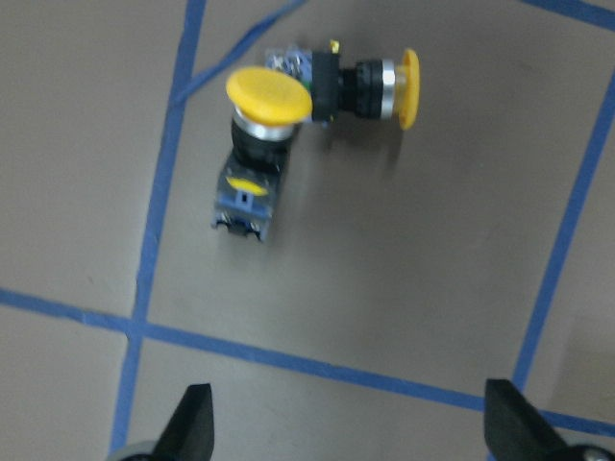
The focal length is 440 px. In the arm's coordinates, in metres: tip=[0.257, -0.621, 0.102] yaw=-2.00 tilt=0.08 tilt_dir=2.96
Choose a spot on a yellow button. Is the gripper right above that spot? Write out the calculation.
Yellow button: at (267, 96)
Going straight down, the gripper lands at: (327, 294)
Error right in the image ~ -0.029 m
Error up in the image ~ 0.112 m
Image right, in the arm's axes = (cos(yaw), sin(yaw)) = (cos(-2.00), sin(-2.00)) = (-0.416, -0.909)
Image up, in the arm's axes = (-sin(yaw), cos(yaw)) = (0.909, -0.416)
Move = error right * image right + error up * image up = -0.029 * (-0.416, -0.909) + 0.112 * (0.909, -0.416) = (0.114, -0.020) m
Goal = tip + move = (0.257, -0.621) + (0.114, -0.020) = (0.371, -0.641) m
Distance to move = sqrt(0.114**2 + (-0.020)**2) = 0.116 m
Lined up (within 0.02 m)? 0.116 >= 0.02, so no
